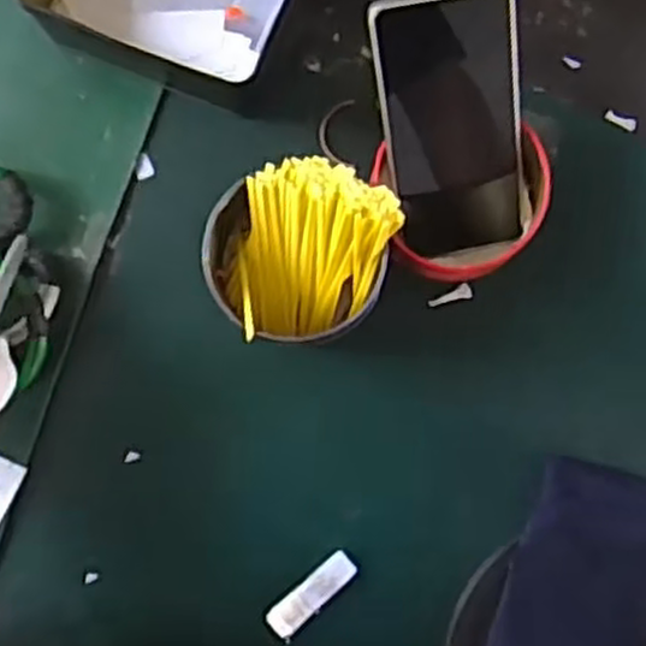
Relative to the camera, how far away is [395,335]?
56.6 centimetres

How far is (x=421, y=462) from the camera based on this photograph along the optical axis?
1.885 ft

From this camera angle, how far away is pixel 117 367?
562 millimetres

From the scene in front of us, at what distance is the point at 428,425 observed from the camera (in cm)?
57.4

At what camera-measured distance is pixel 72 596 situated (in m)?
0.562

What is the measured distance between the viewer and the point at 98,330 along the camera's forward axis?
0.563 m

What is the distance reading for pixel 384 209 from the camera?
1.532ft

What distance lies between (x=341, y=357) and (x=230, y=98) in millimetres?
175

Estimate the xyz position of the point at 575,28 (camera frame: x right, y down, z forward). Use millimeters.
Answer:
(169, -199, 563)

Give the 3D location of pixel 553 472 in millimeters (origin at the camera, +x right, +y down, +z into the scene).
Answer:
(143, 92, 535)

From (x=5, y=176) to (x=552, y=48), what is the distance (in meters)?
0.348

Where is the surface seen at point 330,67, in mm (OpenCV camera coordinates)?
(6, -163, 560)

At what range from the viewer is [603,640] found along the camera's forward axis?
0.533m

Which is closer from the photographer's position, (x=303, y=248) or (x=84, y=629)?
(x=303, y=248)

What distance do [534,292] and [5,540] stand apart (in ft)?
1.147

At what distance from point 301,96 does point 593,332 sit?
245 millimetres

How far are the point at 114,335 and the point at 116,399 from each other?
0.039 meters

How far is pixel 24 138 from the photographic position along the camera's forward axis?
1.858ft

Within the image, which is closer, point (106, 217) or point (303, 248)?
point (303, 248)

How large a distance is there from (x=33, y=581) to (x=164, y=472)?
0.092 metres
